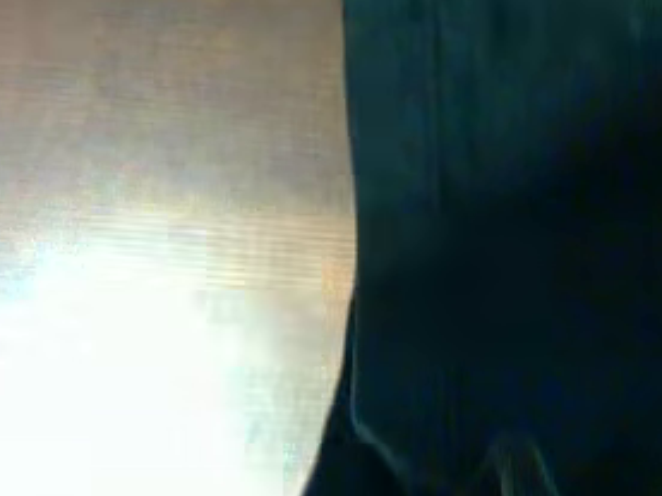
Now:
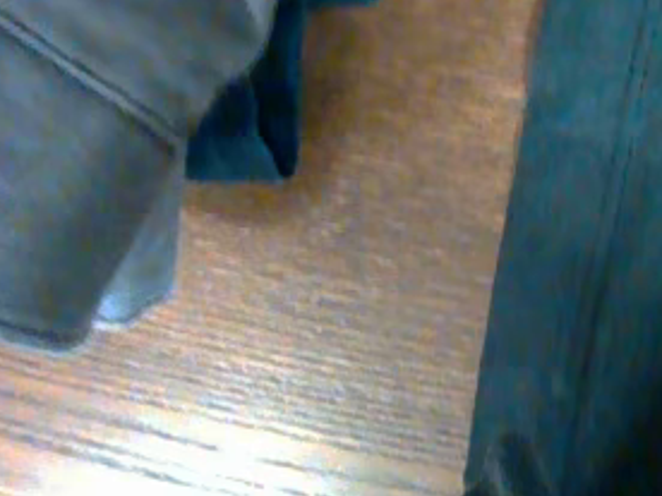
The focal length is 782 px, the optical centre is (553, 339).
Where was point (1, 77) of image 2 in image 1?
out of view
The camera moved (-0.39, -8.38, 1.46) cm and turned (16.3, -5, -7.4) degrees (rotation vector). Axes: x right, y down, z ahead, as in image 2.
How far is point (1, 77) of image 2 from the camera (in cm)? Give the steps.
Match in image 1: out of view, so can't triangulate
Depth ~ 10.3 cm
